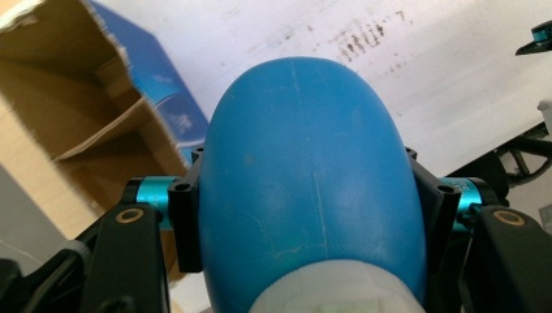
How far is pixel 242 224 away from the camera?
0.226ft

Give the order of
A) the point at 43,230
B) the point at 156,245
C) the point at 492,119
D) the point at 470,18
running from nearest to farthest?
the point at 156,245 < the point at 470,18 < the point at 492,119 < the point at 43,230

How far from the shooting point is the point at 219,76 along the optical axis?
1.263 ft

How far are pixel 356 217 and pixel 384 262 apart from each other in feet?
0.040

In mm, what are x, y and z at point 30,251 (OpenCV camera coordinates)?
(-1046, 402, 1195)

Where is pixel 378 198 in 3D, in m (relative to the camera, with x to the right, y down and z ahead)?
(0.026, 0.011, 0.071)

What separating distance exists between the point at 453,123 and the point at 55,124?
1.613ft

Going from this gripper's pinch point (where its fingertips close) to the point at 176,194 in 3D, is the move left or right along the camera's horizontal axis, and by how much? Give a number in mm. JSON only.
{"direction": "left", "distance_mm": 38}

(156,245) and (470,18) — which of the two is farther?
(470,18)

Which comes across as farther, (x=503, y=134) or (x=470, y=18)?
(x=503, y=134)

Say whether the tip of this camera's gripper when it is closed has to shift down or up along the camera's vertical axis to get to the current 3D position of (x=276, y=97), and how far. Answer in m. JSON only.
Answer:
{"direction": "up", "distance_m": 0.024}

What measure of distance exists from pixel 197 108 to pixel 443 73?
0.346 metres

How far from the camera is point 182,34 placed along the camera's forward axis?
1.220ft

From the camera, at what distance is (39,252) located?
1.198 metres

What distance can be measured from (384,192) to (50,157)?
0.272m

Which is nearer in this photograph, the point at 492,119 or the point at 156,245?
the point at 156,245

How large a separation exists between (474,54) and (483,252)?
0.432 meters

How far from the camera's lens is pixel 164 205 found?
3.39 inches

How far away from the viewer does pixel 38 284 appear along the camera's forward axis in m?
0.062

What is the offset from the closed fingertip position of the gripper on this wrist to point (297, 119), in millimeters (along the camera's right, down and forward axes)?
(-4, -18, -37)

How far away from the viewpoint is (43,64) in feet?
0.940

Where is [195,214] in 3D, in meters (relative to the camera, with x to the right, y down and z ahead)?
(-0.024, 0.017, 0.083)

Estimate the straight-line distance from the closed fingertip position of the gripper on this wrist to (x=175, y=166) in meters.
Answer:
0.330

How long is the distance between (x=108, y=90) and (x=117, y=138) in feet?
0.292

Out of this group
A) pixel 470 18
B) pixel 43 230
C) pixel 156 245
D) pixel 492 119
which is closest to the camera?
pixel 156 245

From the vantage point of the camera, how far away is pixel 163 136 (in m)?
0.395

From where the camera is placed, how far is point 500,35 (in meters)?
0.391
